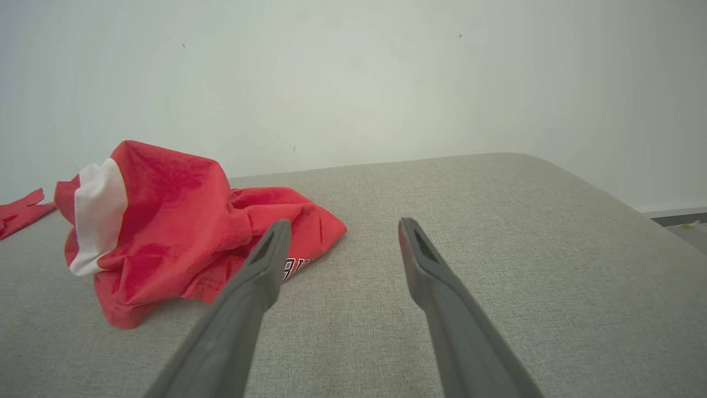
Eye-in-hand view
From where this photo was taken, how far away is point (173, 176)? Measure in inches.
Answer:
Approx. 10.4 inches
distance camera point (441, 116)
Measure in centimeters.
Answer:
Approx. 62.3 centimeters
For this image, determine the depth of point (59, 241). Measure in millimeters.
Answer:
Approx. 340 millimeters
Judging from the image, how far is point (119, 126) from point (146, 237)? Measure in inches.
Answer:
Approx. 22.9 inches
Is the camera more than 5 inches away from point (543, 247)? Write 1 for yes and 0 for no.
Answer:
1
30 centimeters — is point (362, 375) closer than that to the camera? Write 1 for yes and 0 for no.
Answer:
1
